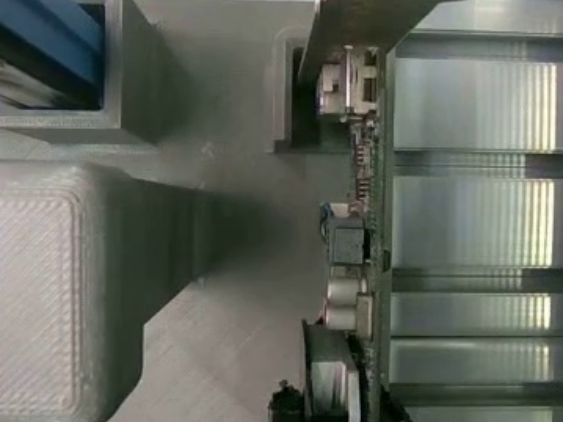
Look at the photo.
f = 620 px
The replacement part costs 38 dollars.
Q1. Let me know the depth of the surface at [406, 231]. Answer in centimeters.
A1. 20.8 cm

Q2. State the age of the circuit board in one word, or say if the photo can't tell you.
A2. Unknown

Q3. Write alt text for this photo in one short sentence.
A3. A circuit board seen edge-on stands upright beside grey blocks and a ridged, shiny panel.

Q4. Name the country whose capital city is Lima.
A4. Lima is the capital of Peru.

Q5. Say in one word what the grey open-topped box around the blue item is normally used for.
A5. Holding

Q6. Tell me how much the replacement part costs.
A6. The replacement part costs 38 dollars.

